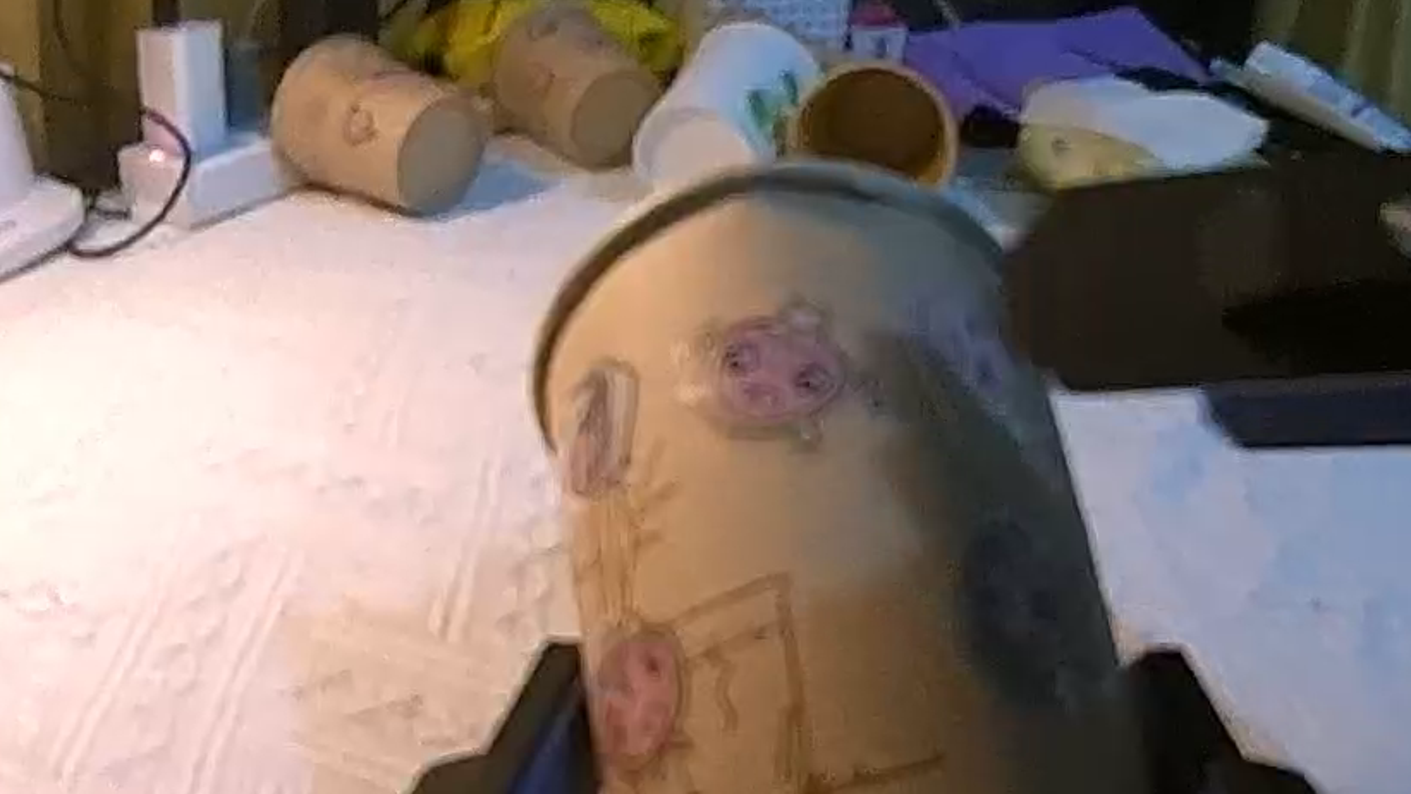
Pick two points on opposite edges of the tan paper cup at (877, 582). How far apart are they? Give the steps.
Actual size ≈ 5.4 cm
Opposite edges: (582, 648), (1086, 536)
Size in the image = √((1086 − 582)² + (648 − 536)²) = 516 px
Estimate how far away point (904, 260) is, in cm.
11.7
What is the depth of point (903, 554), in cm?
9.8
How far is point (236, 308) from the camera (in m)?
0.33
